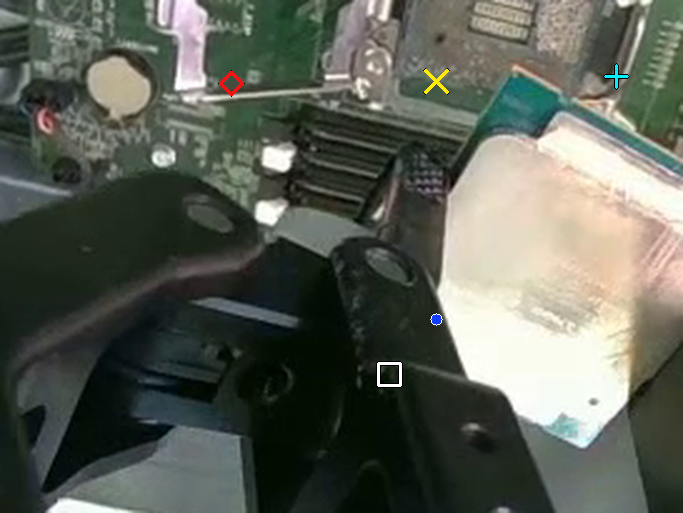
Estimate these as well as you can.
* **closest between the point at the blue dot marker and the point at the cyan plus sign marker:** The point at the blue dot marker
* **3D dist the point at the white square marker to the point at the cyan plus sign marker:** 241 millimeters
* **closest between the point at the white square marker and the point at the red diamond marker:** The point at the white square marker
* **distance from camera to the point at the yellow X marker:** 317 millimeters
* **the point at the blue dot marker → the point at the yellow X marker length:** 221 millimeters
